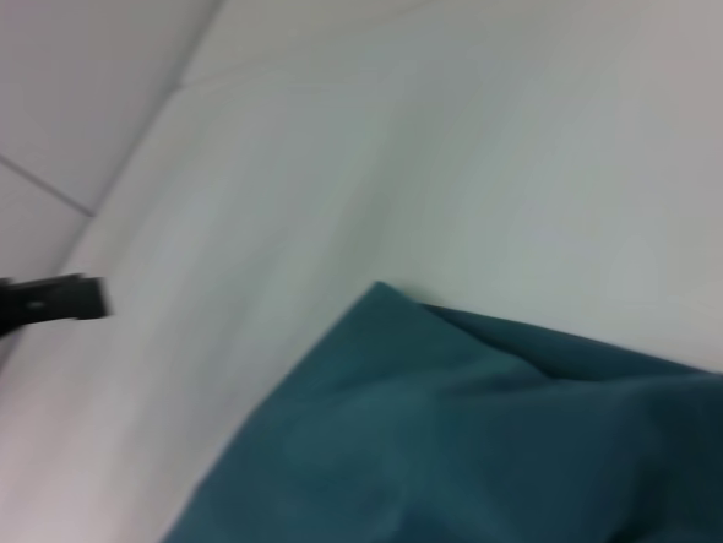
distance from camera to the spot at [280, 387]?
roughly 16.5 in
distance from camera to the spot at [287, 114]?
roughly 25.1 in
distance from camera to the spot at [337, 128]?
roughly 22.0 in
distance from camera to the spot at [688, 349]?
roughly 10.6 in
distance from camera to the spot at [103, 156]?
roughly 35.1 in
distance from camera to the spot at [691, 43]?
roughly 13.7 in
